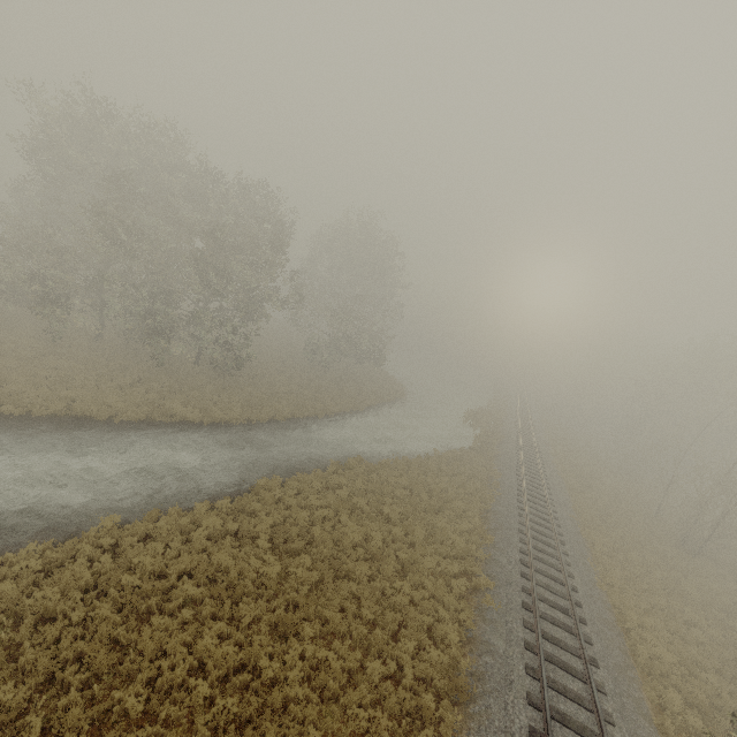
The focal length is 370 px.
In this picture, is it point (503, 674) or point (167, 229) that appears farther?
point (167, 229)

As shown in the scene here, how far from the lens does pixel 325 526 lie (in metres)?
15.6

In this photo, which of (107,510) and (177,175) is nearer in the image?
(107,510)

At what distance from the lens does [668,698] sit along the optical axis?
1238 cm

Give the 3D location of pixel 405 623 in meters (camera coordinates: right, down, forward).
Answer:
(1.25, 8.51, 12.30)

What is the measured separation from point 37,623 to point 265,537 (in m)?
6.47

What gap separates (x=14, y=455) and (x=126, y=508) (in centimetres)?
530

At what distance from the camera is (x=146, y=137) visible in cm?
2447

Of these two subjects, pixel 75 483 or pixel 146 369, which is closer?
pixel 75 483

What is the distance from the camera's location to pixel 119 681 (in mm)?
8367

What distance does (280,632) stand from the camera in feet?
34.9

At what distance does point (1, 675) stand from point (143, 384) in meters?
17.2

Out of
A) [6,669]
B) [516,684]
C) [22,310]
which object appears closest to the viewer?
[6,669]

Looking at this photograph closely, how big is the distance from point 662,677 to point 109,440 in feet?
80.8

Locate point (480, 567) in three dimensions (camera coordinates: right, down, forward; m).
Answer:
(4.91, 8.69, 16.12)

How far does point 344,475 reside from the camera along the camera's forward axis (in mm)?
20516

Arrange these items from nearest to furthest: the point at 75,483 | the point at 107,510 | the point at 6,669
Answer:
the point at 6,669
the point at 107,510
the point at 75,483

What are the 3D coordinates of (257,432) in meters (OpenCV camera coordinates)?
(-6.85, 3.94, 22.72)

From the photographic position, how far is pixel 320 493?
18094 mm

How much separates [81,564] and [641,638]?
68.7 ft
